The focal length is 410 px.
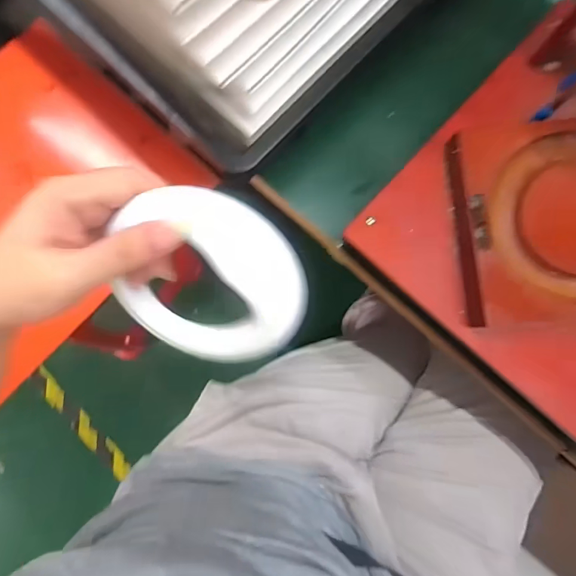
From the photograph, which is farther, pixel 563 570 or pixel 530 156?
pixel 563 570

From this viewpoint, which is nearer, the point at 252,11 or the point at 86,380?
the point at 252,11

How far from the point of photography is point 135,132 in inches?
21.41

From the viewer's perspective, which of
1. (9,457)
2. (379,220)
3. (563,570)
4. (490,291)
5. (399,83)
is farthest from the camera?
(9,457)

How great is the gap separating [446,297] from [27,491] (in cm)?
123.1

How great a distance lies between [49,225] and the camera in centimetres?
21.0

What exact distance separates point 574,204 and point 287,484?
378 millimetres

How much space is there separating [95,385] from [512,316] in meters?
1.038

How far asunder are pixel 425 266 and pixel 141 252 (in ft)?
0.775

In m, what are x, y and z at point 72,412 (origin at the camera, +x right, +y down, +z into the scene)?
(-0.600, 0.343, 1.080)

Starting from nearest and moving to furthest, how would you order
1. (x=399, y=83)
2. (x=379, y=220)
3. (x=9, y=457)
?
(x=379, y=220), (x=399, y=83), (x=9, y=457)

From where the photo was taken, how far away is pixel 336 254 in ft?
1.329

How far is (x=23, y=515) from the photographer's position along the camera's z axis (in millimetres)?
1060

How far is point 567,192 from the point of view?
0.330 metres

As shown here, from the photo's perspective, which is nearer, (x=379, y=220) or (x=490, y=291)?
(x=490, y=291)

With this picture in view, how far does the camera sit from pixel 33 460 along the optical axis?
1.066 metres

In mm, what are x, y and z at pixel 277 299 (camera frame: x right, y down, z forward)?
(-8, 7, 254)

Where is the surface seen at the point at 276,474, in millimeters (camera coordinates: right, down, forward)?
(-16, 206, 458)

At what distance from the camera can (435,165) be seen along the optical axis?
350 mm

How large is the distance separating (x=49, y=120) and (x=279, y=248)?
49.8 cm

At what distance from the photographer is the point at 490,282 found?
1.052 ft

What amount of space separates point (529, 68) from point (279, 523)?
47.2 centimetres

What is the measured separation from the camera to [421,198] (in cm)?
35.2
